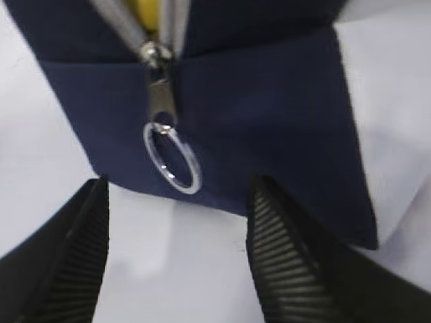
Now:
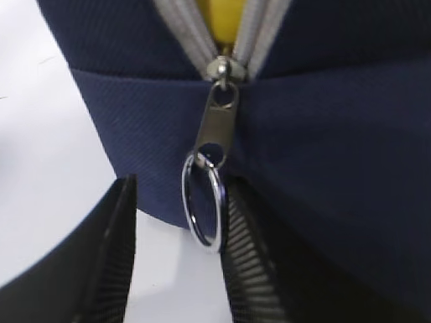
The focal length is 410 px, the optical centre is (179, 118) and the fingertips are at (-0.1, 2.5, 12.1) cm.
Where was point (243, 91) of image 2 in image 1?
[174, 69]
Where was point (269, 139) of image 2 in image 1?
[206, 105]
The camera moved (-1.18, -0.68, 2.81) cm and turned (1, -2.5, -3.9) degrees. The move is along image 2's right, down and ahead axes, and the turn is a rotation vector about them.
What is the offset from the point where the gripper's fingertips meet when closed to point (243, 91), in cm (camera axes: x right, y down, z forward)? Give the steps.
Same point in image 1: (174, 69)
Lens distortion: small
Corrected for the turn = (174, 69) rotated by (-1, 2.5, 3.9) degrees = (195, 77)
Disparity in x = 195 - 243 = -48 px
Pixels from centre = 195 - 179 = 16 px
Depth = (focal length · move right - pixels from centre · move ahead) / disparity = (410 · (-1.18) - 16 · 2.81) / (-48) = (-483.8 - 44.96) / (-48) = -528.76 / (-48) = 11.0 cm
Right of the camera = (x - centre x) · depth / focal length = (243 - 179) · 11.0 / 410 = 1.7 cm
Down from the camera = (y - centre y) · depth / focal length = (91 - 118) · 11.0 / 410 = -0.7 cm
From the fingertips = (right, down, depth) - fingertips = (1.7, -0.7, 11.0) - (-0.1, 2.5, 12.1) = (1.8, -3.2, -1.1) cm
Between the fingers? no
